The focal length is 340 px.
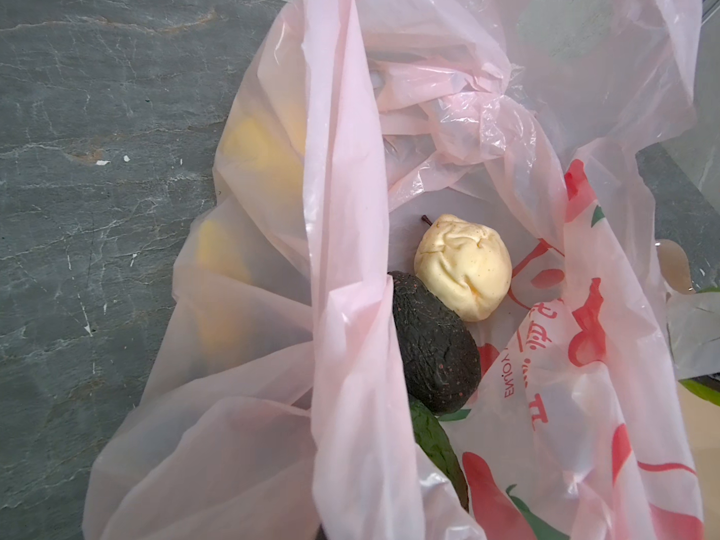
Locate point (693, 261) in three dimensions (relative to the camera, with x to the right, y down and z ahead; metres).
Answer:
(0.445, -0.011, 0.441)

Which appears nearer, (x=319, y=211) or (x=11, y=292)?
(x=319, y=211)

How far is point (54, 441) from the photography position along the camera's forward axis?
159mm

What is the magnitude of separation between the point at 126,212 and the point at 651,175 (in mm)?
703

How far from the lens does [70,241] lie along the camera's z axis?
20.4cm

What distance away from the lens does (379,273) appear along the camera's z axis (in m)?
0.08

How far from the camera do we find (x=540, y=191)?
8.06 inches

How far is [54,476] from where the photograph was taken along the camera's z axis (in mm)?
154

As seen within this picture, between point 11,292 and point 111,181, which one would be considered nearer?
point 11,292

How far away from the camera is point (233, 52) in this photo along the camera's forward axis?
33.6 centimetres

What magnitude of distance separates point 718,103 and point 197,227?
0.87 m

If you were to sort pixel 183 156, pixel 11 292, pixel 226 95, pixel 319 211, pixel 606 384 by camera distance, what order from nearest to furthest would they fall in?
pixel 319 211 → pixel 606 384 → pixel 11 292 → pixel 183 156 → pixel 226 95

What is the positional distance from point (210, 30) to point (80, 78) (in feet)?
0.44

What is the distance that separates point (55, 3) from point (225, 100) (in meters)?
0.16

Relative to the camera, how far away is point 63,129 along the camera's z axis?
237 mm

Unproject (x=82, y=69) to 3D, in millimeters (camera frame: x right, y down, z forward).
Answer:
(-213, -145, 267)

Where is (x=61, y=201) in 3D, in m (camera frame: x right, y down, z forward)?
(-0.182, -0.039, 0.213)

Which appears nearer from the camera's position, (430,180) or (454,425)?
(454,425)

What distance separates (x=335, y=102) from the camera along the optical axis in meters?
0.09

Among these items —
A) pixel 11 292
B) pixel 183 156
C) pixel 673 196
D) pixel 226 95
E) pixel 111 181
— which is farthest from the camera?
pixel 673 196

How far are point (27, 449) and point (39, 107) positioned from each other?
211 millimetres

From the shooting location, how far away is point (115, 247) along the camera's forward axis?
0.21 metres

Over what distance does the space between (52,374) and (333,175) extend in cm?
18.2
